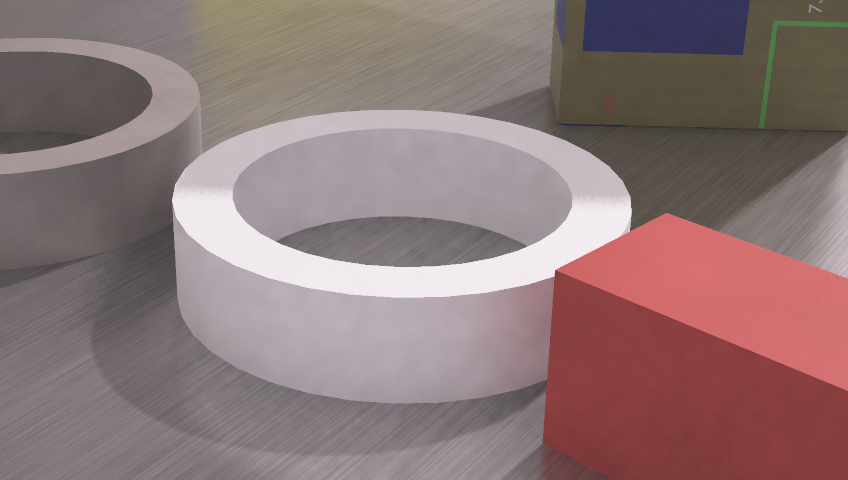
Question: For this image, determine the depth of the point at (699, 446). In centimetres, please. A rough figure will do.
Answer: I'd estimate 25 cm.

Question: Checking: how far is the point at (15, 29) from the point at (503, 380)? In centimetres, please. A rough figure will do.
Answer: Estimated: 25 cm.

Question: Tell me the distance from the viewpoint to the point at (374, 60). In centimetres, please. A rough figure will do.
Answer: Estimated at 48 cm.

